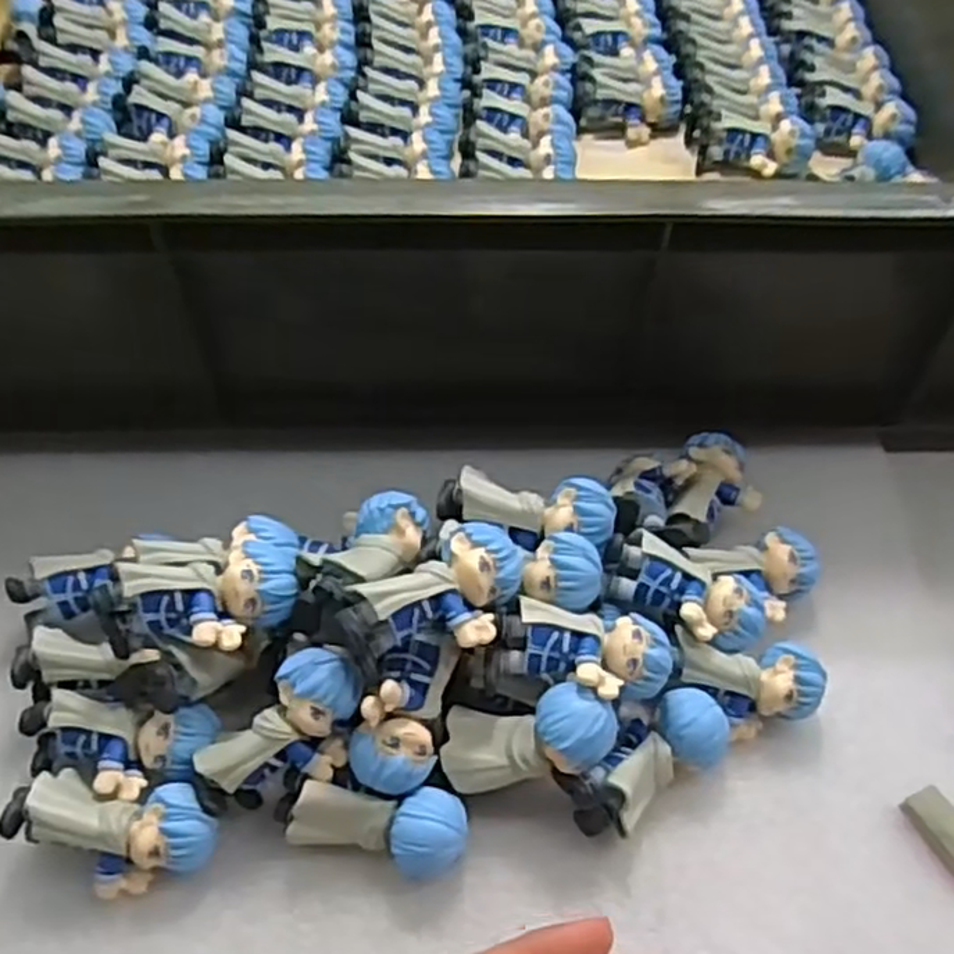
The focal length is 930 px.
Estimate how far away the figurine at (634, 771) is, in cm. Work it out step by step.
Opposite edges: (575, 822), (720, 704)
Physical span ~ 6.5 cm
Span in the image = sqrt((720 - 575)**2 + (822 - 704)**2) = 187 px
Depth = focal length * physical span / span in the image = 930 * 6.5 / 187 = 32.3 cm
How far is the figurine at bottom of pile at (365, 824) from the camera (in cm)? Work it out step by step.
Opposite edges: (297, 795), (467, 846)
Physical span ~ 5.9 cm
Span in the image = sqrt((467 - 297)**2 + (846 - 795)**2) = 177 px
Depth = focal length * physical span / span in the image = 930 * 5.9 / 177 = 31.0 cm
